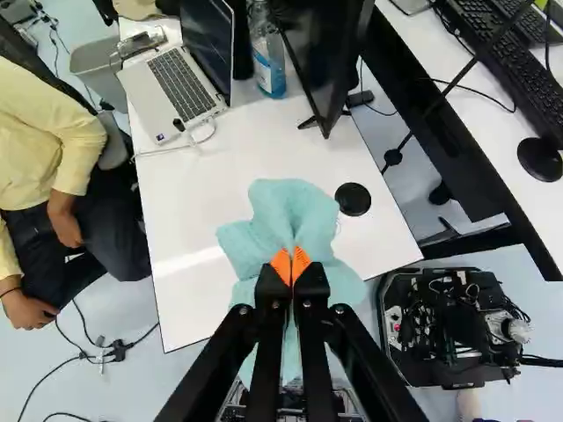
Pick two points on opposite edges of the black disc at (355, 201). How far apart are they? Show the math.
True size ≈ 8.8 cm
Edge pixels: (346, 183), (361, 214)
Size in the image = √((361 − 346)² + (214 − 183)²) = 34 px
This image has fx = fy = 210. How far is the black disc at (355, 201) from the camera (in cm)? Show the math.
Depth = focal length × true size / size in the image = 210 × 8.8 / 34 = 54.4 cm
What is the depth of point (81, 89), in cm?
163.9
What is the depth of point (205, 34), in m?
0.535
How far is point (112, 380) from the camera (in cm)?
109.1
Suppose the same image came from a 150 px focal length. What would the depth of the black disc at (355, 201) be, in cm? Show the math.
Depth = focal length × true size / size in the image = 150 × 8.8 / 34 = 38.8 cm
